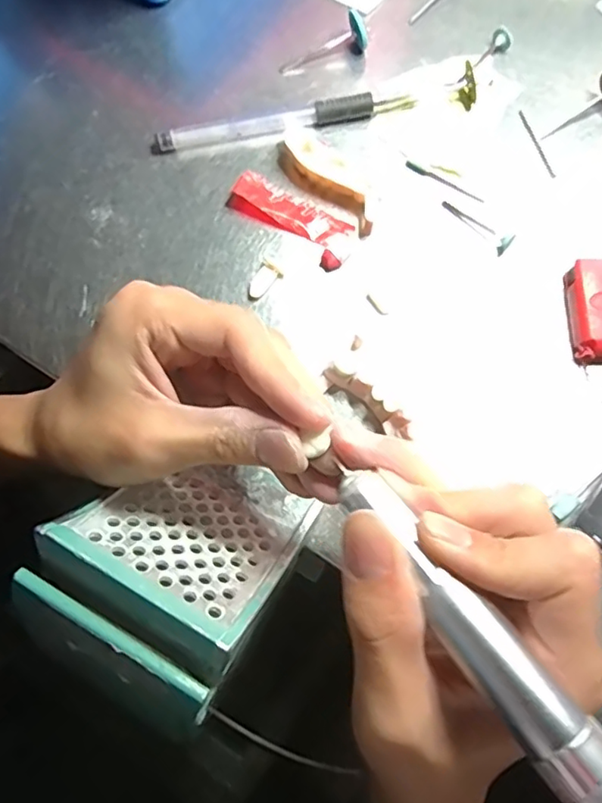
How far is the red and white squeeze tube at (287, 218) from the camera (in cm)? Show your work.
Edge pixels: (231, 186), (349, 253)
True size ≈ 6.6 cm
Size in the image = √((349 - 231)² + (253 - 186)²) = 136 px
Focal length ≈ 580 px
Depth = focal length · true size / size in the image = 580 · 6.6 / 136 = 28.1 cm
